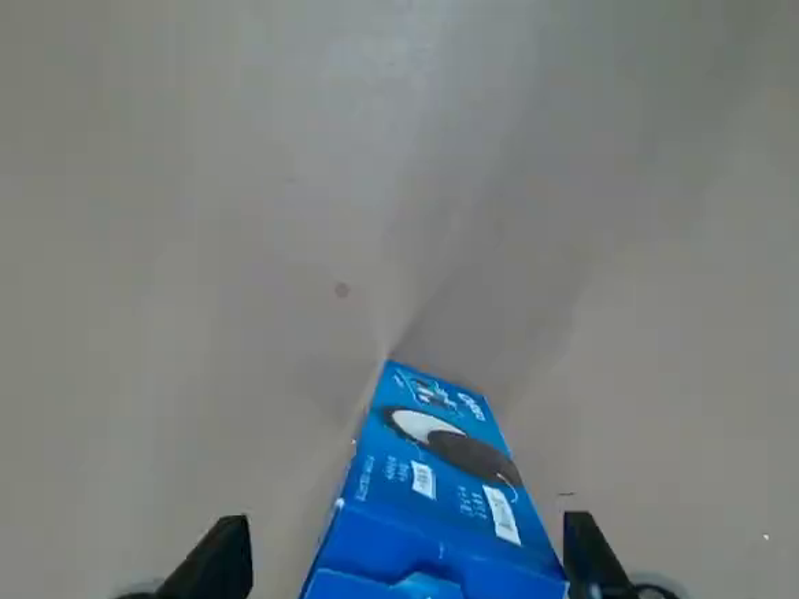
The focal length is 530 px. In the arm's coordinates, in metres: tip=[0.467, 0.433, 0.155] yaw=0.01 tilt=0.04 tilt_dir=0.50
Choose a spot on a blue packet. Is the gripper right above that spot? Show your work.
Blue packet: at (433, 507)
Spot straight below the gripper: (411, 517)
Gap right in the picture ≈ 0.007 m
Gap up in the picture ≈ 0.010 m
Picture right, in the arm's axes = (cos(yaw), sin(yaw)) = (cos(0.01), sin(0.01)) = (1.000, 0.010)
Picture up, in the arm's axes = (-sin(yaw), cos(yaw)) = (-0.010, 1.000)
Move = gap right × picture right + gap up × picture up = 0.007 × (1.000, 0.010) + 0.010 × (-0.010, 1.000) = (0.007, 0.010) m
Goal = tip + move = (0.467, 0.433) + (0.007, 0.010) = (0.474, 0.443) m
Length of the move = √(0.007² + 0.010²) = 0.012 m
Lined up (within 0.02 m)? 0.012 < 0.02, so yes
